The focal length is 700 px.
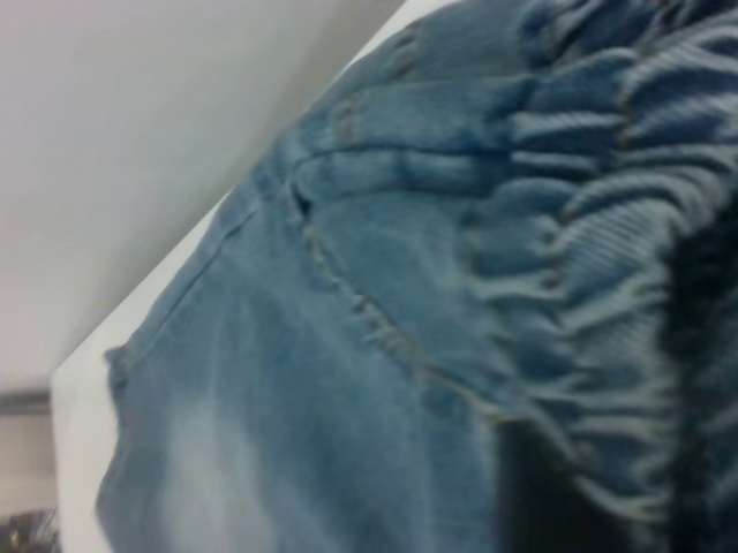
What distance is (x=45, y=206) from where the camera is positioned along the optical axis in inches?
17.07

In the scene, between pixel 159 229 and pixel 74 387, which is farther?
pixel 74 387

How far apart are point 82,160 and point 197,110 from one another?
3.20 inches

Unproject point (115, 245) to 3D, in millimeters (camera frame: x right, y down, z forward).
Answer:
(-175, -26, 499)

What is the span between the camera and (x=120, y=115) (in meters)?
0.349

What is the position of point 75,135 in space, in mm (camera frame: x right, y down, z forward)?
(-147, -75, 362)

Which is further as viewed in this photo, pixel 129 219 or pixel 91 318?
pixel 91 318

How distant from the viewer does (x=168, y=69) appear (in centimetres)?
32.0

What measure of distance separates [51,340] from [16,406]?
0.343m

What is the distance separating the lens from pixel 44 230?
466 mm

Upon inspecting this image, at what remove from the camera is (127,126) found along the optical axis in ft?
1.176

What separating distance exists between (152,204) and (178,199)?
0.057 feet

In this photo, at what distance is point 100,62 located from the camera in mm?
310

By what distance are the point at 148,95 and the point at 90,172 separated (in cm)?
8.6

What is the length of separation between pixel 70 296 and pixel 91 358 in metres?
0.106

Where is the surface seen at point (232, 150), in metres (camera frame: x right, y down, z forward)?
(-0.072, -0.073, 0.389)

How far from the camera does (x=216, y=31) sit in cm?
29.9

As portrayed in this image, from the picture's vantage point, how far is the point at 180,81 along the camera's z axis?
0.328 m

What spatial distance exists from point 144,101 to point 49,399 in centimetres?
74.4

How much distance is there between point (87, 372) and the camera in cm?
68.8
